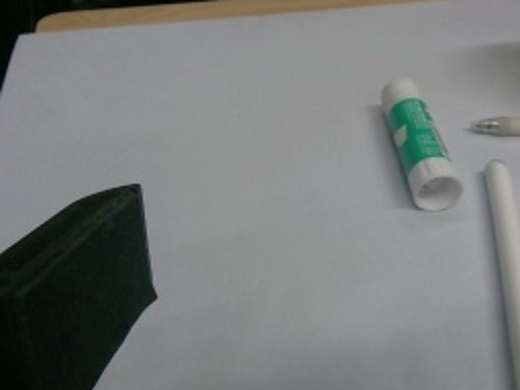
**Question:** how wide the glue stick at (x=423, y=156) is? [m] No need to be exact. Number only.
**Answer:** 0.02

